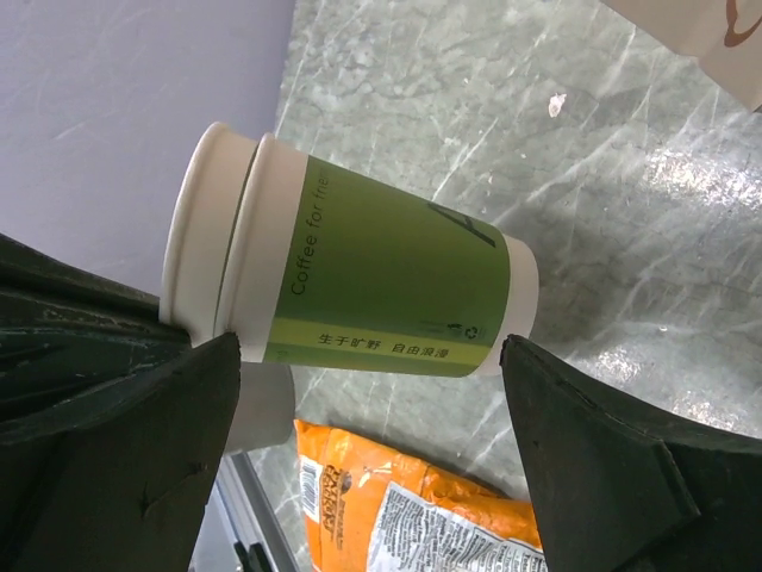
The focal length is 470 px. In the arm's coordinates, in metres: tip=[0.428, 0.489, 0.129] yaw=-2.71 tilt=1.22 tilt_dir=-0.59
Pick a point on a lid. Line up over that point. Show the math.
Lid: at (203, 227)
Going straight down, the gripper lands at: (435, 338)
Error right in the picture: about -0.014 m
Error up in the picture: about 0.034 m
Picture right, in the arm's axes = (cos(yaw), sin(yaw)) = (cos(-2.71), sin(-2.71)) = (-0.908, -0.418)
Picture up, in the arm's axes = (-sin(yaw), cos(yaw)) = (0.418, -0.908)
Move = error right * picture right + error up * picture up = -0.014 * (-0.908, -0.418) + 0.034 * (0.418, -0.908) = (0.027, -0.025) m
New position = tip + move = (0.428, 0.489) + (0.027, -0.025) = (0.455, 0.464) m
Distance to move = sqrt(0.027^2 + (-0.025)^2) = 0.037 m
Lined up before the move (within 0.02 m)? 0.037 >= 0.02, so no
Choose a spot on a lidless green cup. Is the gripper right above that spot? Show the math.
Lidless green cup: at (331, 268)
Going straight down, the gripper lands at: (435, 338)
Error right in the picture: about -0.003 m
Error up in the picture: about 0.022 m
Picture right, in the arm's axes = (cos(yaw), sin(yaw)) = (cos(-2.71), sin(-2.71)) = (-0.908, -0.418)
Picture up, in the arm's axes = (-sin(yaw), cos(yaw)) = (0.418, -0.908)
Move = error right * picture right + error up * picture up = -0.003 * (-0.908, -0.418) + 0.022 * (0.418, -0.908) = (0.012, -0.019) m
New position = tip + move = (0.428, 0.489) + (0.012, -0.019) = (0.440, 0.470) m
Distance to move = sqrt(0.012^2 + (-0.019)^2) = 0.022 m
Lined up (within 0.02 m)? 0.022 >= 0.02, so no
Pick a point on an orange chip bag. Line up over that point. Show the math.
Orange chip bag: at (385, 511)
Going straight down, the gripper lands at: (435, 338)
Error right in the picture: about -0.100 m
Error up in the picture: about -0.106 m
Picture right, in the arm's axes = (cos(yaw), sin(yaw)) = (cos(-2.71), sin(-2.71)) = (-0.908, -0.418)
Picture up, in the arm's axes = (-sin(yaw), cos(yaw)) = (0.418, -0.908)
Move = error right * picture right + error up * picture up = -0.100 * (-0.908, -0.418) + (-0.106) * (0.418, -0.908) = (0.046, 0.138) m
New position = tip + move = (0.428, 0.489) + (0.046, 0.138) = (0.474, 0.627) m
Distance to move = sqrt(0.046^2 + 0.138^2) = 0.145 m
Lined up before the move (within 0.02 m)? 0.145 >= 0.02, so no
